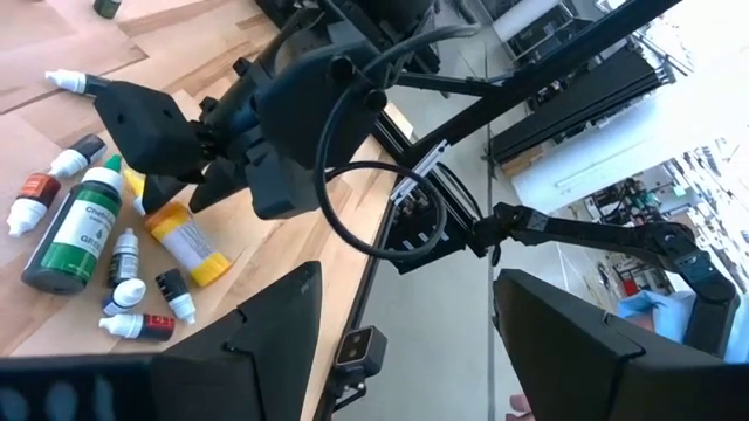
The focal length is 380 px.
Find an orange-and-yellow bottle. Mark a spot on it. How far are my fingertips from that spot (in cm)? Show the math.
Where the fingertips would meet: pixel (412, 281), depth ≈ 11.0 cm
Orange-and-yellow bottle: pixel (170, 222), depth ≈ 31.1 cm
Ahead = object depth − fingertip depth = 31.1 − 11.0 = 20.1 cm
Right of the fingertips ≈ -18.1 cm
Down from the fingertips ≈ -1.3 cm
Straight-line distance = √(ahead² + right² + down²) = √(20.1² + (-18.1)² + (-1.3)²) = 27.1 cm
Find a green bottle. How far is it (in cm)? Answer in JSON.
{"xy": [61, 267], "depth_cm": 24.4}
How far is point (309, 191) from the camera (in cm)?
28.1
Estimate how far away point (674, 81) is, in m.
3.27
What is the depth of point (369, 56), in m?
0.19
